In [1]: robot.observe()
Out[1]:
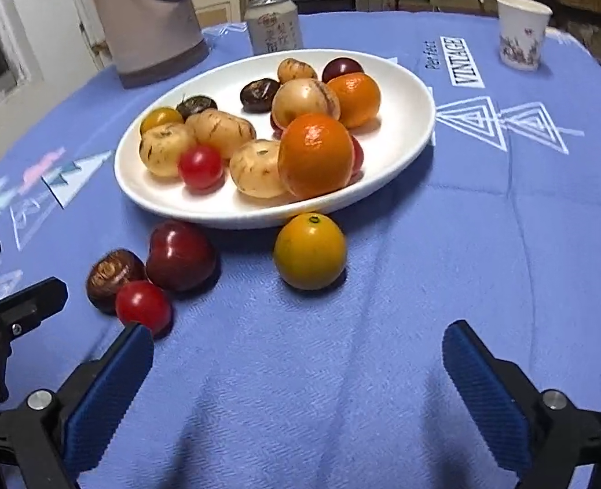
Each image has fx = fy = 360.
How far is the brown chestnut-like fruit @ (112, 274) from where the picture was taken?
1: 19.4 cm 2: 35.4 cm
1
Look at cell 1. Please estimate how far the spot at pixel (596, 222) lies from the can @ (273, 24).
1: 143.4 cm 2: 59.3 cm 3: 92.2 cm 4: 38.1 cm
4
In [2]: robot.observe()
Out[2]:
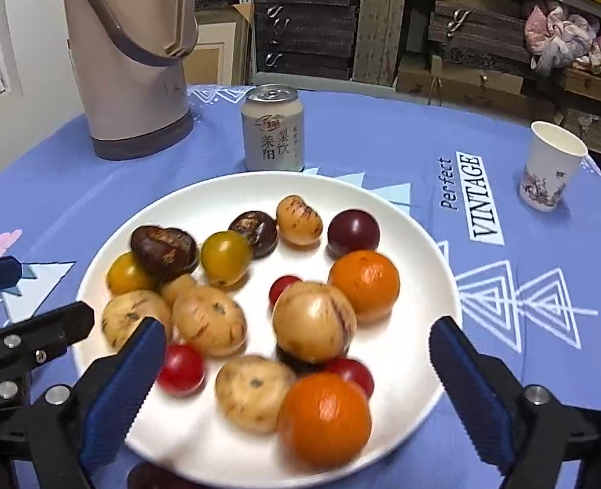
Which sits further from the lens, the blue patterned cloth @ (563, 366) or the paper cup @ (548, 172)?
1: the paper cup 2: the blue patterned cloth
1
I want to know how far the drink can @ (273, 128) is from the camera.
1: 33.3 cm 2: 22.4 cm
1
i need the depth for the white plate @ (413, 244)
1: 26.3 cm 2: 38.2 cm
1
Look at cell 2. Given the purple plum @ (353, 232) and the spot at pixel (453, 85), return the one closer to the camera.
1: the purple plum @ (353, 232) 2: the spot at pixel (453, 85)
1
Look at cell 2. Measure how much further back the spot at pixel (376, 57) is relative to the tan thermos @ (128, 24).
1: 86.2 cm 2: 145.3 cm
1
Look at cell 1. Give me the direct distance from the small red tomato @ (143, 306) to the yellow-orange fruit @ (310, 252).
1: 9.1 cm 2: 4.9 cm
1
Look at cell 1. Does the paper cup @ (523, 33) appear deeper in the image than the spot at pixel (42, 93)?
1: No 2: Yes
1
